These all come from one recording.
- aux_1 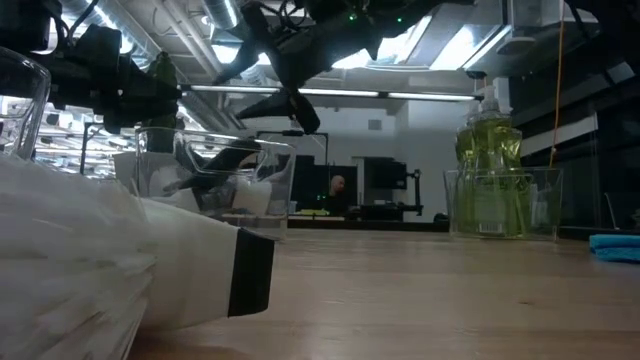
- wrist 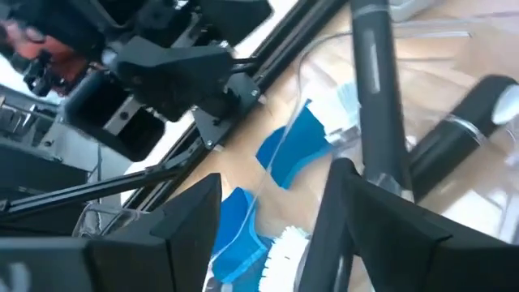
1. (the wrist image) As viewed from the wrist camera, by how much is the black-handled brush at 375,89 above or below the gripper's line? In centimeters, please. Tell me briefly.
Jog 2.7 cm up.
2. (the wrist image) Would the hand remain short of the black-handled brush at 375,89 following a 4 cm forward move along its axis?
Yes
